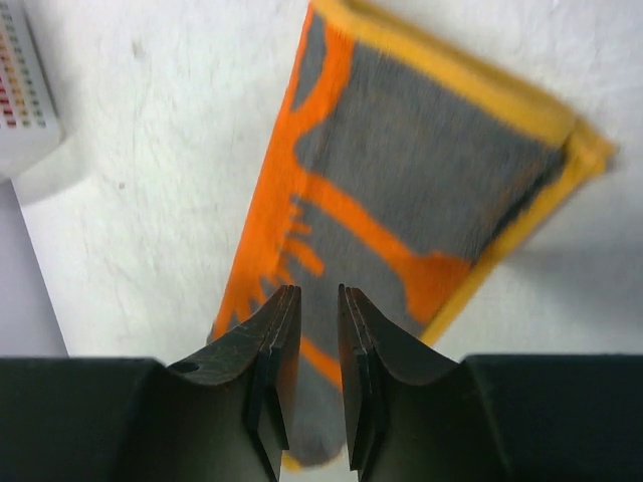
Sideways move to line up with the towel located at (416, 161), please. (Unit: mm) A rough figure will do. right: 41 mm
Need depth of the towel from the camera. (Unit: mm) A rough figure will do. 154 mm
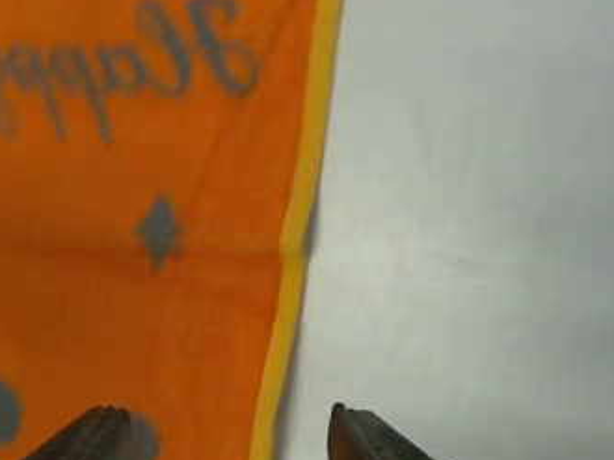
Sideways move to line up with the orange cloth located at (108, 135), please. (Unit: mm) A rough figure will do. left: 57 mm
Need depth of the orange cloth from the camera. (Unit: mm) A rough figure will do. 361 mm
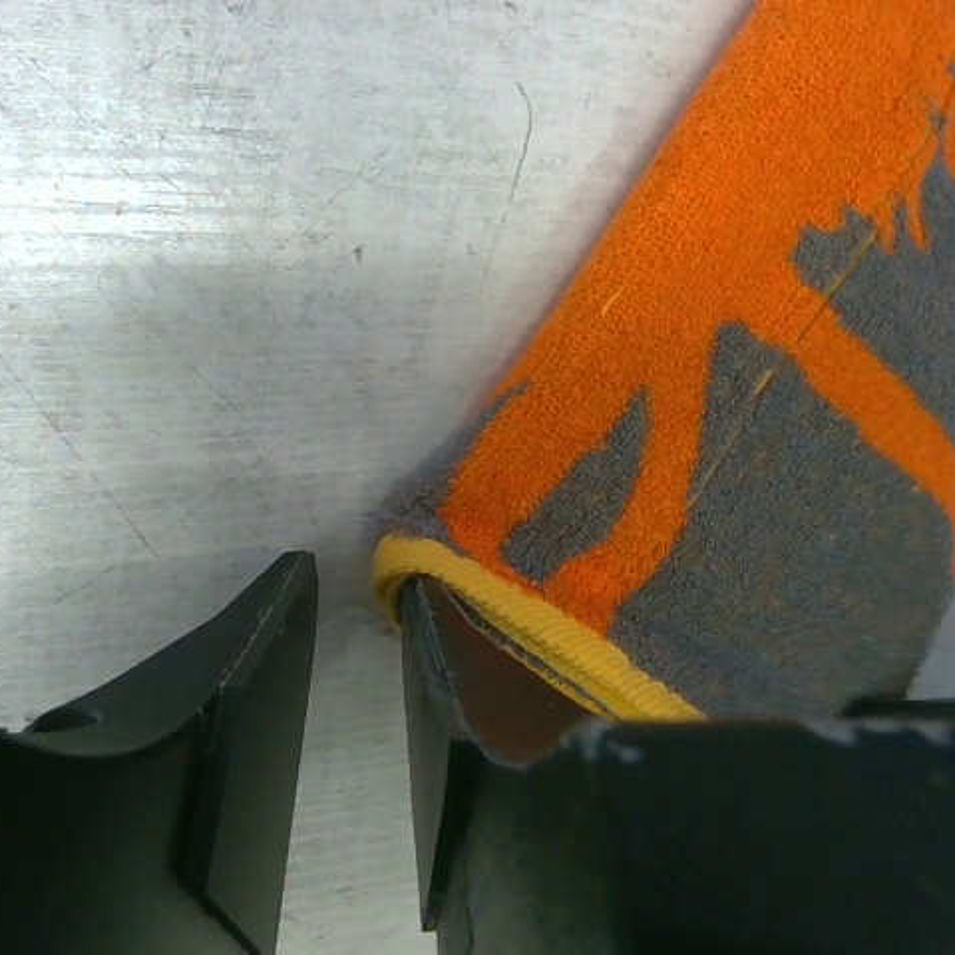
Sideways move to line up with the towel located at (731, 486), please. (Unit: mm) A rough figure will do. right: 82 mm
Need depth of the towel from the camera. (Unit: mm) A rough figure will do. 172 mm
